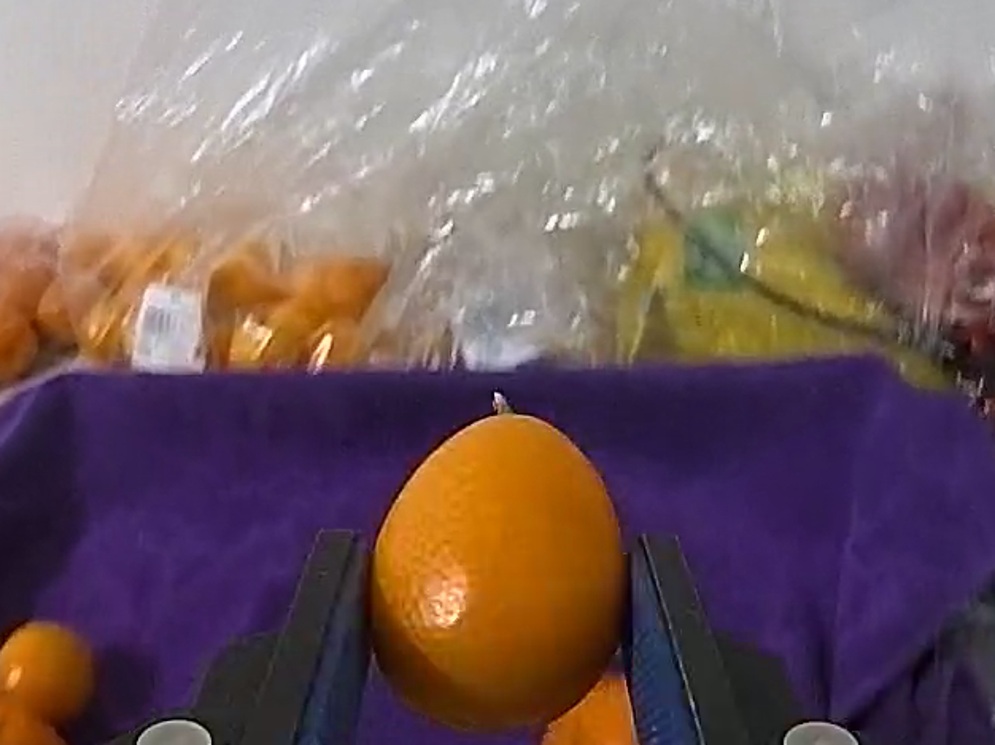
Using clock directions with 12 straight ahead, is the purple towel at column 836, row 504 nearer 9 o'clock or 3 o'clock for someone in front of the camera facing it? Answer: 9 o'clock
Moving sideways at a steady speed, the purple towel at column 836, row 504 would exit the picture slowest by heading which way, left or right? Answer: Left
